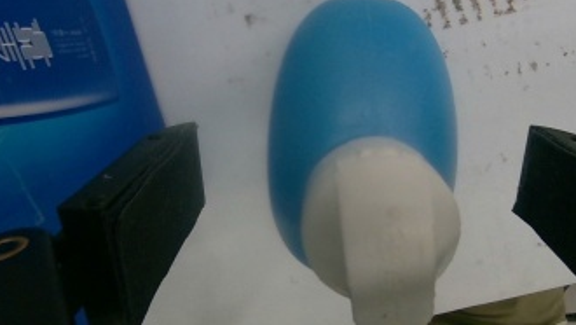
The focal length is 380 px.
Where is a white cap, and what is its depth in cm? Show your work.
Pixel: (381, 215)
Endpoints: (302, 230), (458, 230)
Apparent span = 458 − 302 = 156 px
True span ≈ 3.1 cm
Depth = focal length × true span / apparent span = 380 × 3.1 / 156 = 7.6 cm
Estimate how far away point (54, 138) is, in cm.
15.4
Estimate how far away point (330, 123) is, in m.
0.092
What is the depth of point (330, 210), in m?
0.075
